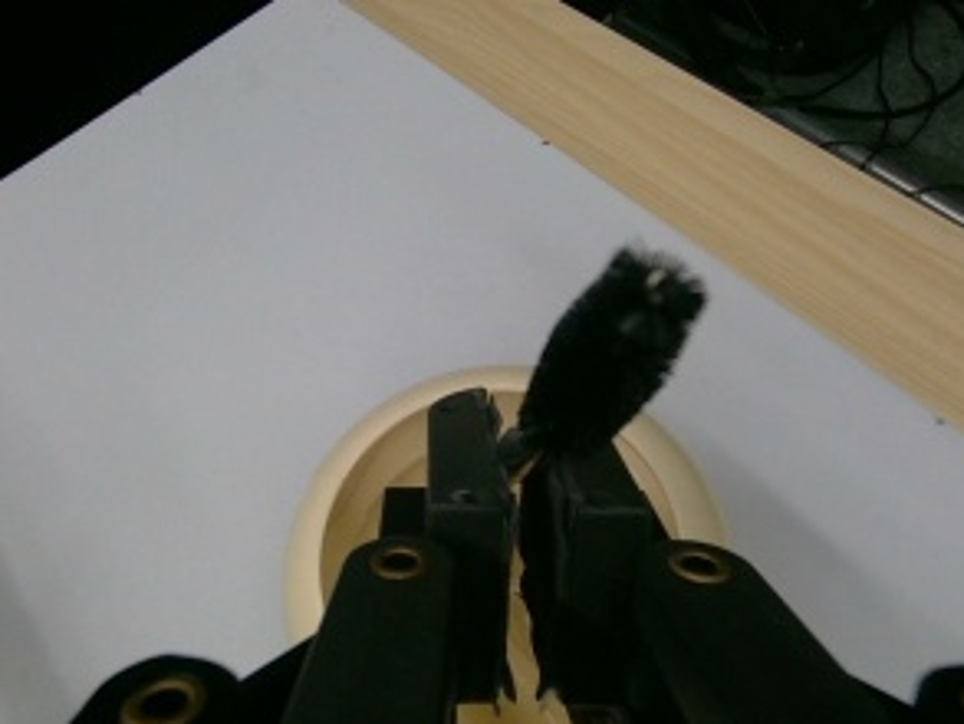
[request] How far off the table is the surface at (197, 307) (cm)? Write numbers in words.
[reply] Zero centimetres
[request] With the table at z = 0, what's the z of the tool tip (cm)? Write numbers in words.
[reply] Fifteen centimetres
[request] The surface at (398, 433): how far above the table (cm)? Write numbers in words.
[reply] Nine centimetres
